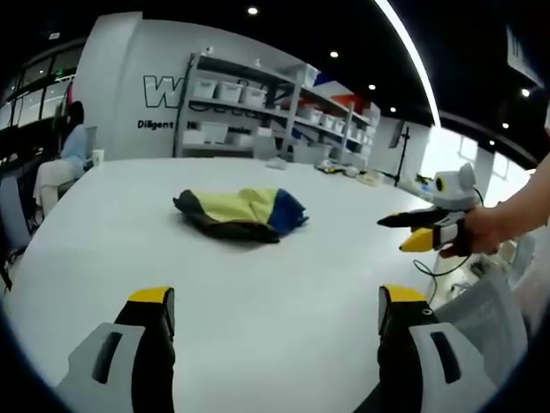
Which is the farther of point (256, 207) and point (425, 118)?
point (425, 118)

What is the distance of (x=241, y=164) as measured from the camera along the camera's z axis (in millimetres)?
1077

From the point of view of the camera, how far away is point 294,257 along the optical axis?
34.8 cm

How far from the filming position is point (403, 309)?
0.068 m

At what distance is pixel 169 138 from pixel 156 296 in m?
2.742

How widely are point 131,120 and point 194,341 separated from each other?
271.9cm

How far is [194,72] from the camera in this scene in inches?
60.59

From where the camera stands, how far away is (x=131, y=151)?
6.231 feet

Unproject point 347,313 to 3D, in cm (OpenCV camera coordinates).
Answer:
(10.8, 16.0, 23.2)

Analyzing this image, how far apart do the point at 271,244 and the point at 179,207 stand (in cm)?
20.7

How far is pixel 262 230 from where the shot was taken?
1.222 ft

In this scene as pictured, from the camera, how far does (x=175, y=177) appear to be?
0.644 meters

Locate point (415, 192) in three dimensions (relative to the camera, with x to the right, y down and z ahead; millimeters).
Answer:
(2265, -223, 2415)

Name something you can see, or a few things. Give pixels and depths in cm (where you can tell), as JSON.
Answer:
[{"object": "white table", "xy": [96, 224]}, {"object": "crumpled garment", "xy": [240, 211], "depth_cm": 42.0}, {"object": "person", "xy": [71, 144]}, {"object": "grey mesh chair", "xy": [490, 316]}]

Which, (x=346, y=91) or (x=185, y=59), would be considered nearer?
(x=185, y=59)

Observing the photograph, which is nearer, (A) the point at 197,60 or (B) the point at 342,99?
(A) the point at 197,60

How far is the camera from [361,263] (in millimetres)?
357

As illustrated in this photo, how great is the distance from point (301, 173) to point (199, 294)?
0.993 metres
